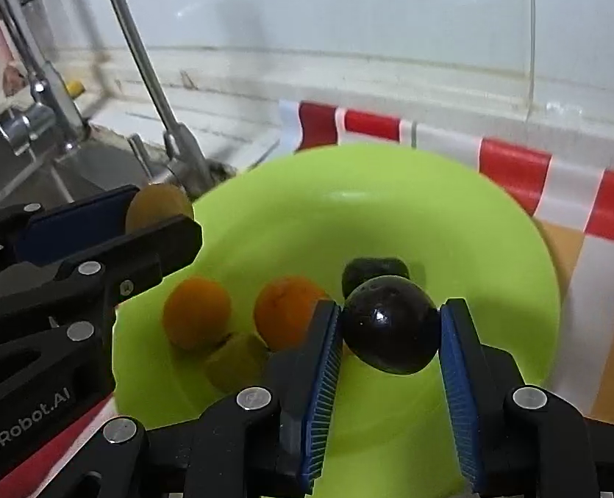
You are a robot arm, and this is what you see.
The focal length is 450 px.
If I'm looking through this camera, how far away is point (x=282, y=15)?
29.0 centimetres
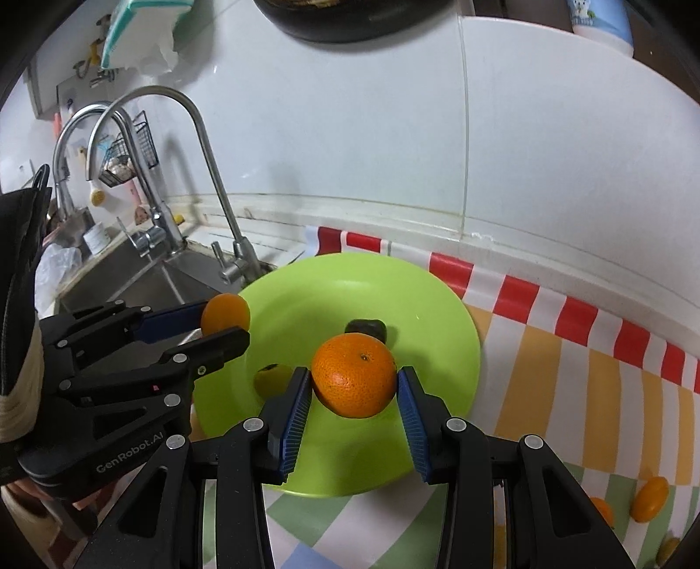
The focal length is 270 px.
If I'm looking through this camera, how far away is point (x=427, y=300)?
21.5 centimetres
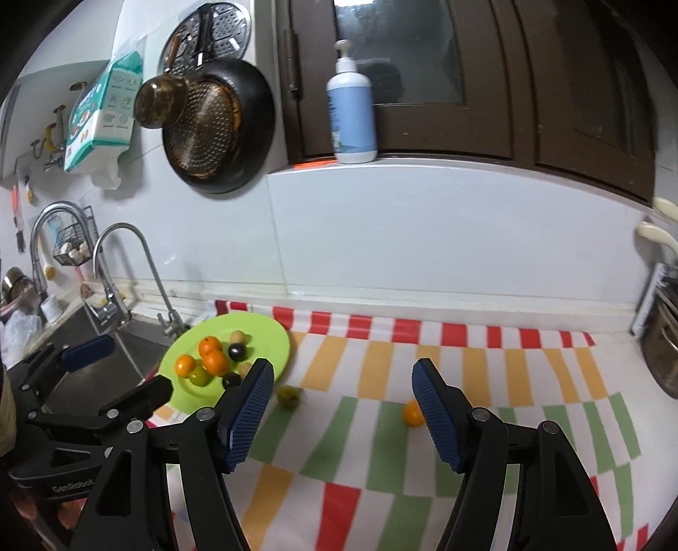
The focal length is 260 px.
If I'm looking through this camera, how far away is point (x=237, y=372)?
34.0 centimetres
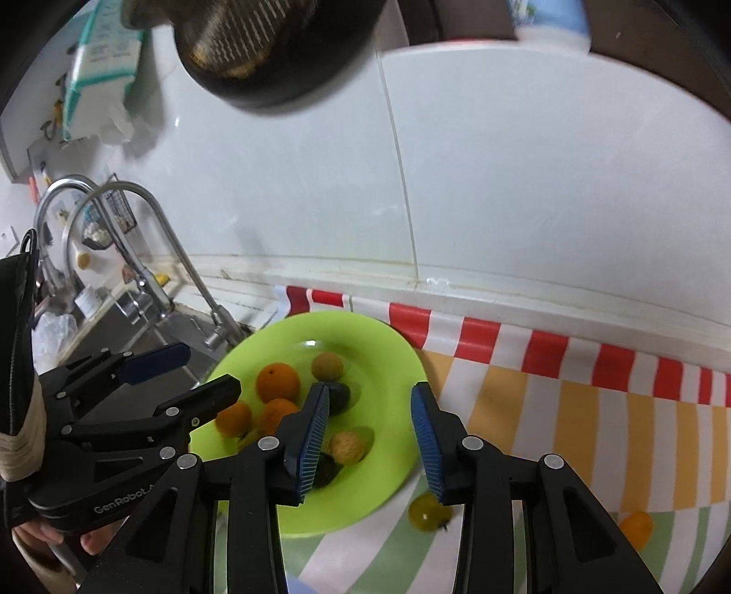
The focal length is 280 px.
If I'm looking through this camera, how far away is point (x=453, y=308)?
24.8 centimetres
